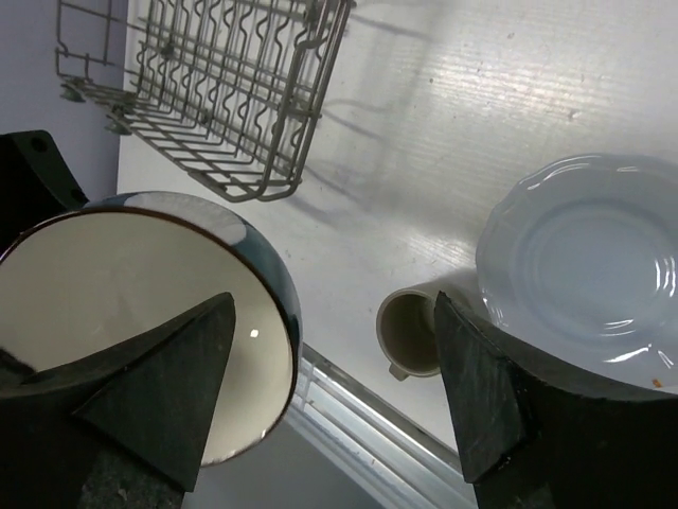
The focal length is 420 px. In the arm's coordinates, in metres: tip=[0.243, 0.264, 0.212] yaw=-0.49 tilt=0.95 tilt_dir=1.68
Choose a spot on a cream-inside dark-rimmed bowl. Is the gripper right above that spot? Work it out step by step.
Cream-inside dark-rimmed bowl: pixel (100, 275)
Spot straight below the gripper: (507, 249)
Offset right in the image ≈ -0.072 m
Offset up in the image ≈ 0.009 m, after correcting for the viewing angle (in raw pixels, the point is below the landing spot)
Image right, in the arm's axes = (cos(yaw), sin(yaw)) = (cos(-0.49), sin(-0.49)) = (0.882, -0.471)
Image up, in the arm's axes = (-sin(yaw), cos(yaw)) = (0.471, 0.882)
Move = offset right * image right + offset up * image up = -0.072 * (0.882, -0.471) + 0.009 * (0.471, 0.882) = (-0.059, 0.042) m
Goal = tip + move = (0.243, 0.264) + (-0.059, 0.042) = (0.184, 0.306) m
Length of the move = sqrt((-0.059)^2 + 0.042^2) = 0.072 m
Lined up (within 0.02 m)? 0.072 >= 0.02, so no
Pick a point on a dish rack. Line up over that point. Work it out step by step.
Dish rack: pixel (222, 90)
Spot straight below the gripper: (507, 249)
Offset right in the image ≈ -0.326 m
Offset up in the image ≈ 0.156 m
Image right, in the arm's axes = (cos(yaw), sin(yaw)) = (cos(-0.49), sin(-0.49)) = (0.882, -0.471)
Image up, in the arm's axes = (-sin(yaw), cos(yaw)) = (0.471, 0.882)
Move = offset right * image right + offset up * image up = -0.326 * (0.882, -0.471) + 0.156 * (0.471, 0.882) = (-0.214, 0.291) m
Goal = tip + move = (0.243, 0.264) + (-0.214, 0.291) = (0.029, 0.555) m
Length of the move = sqrt((-0.214)^2 + 0.291^2) = 0.361 m
Lined up before the move (within 0.02 m)? 0.361 >= 0.02, so no
